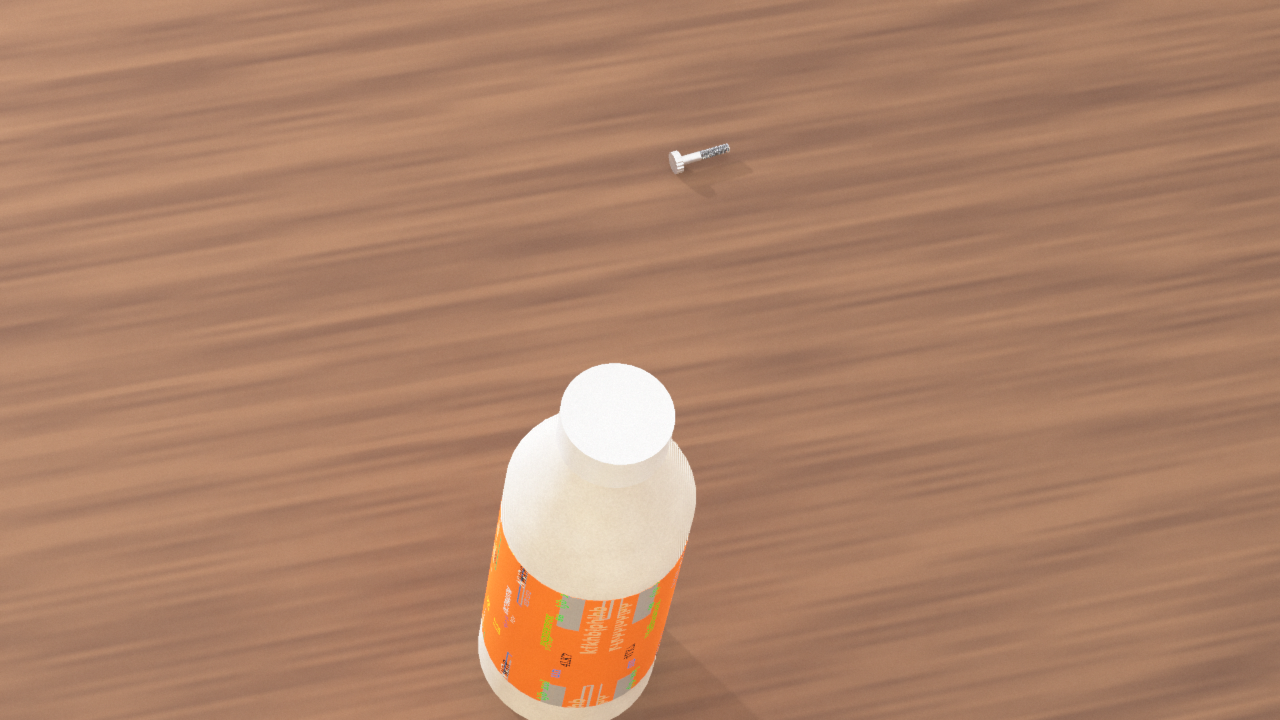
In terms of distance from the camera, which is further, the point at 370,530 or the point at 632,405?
the point at 370,530

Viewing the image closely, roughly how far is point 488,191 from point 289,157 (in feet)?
0.207

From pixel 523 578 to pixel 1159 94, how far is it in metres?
0.319

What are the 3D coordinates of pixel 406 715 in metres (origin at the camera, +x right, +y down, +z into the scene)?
(-0.067, 0.103, 1.072)

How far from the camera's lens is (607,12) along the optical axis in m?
1.202

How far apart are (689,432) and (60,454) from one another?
189mm

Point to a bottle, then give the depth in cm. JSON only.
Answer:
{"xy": [587, 550], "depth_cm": 98.5}

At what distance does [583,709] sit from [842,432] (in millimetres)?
131

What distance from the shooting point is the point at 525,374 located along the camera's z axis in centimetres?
113.2

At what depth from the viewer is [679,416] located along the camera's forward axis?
1131 millimetres

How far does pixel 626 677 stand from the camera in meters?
1.056

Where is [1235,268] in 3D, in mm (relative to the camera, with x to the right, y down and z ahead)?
(189, -29, 1180)

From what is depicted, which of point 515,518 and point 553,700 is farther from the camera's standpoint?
point 553,700

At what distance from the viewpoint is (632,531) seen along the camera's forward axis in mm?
983

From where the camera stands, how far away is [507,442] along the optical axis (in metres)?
1.120

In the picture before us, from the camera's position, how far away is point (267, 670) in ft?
3.525

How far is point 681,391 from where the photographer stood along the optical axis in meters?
1.135
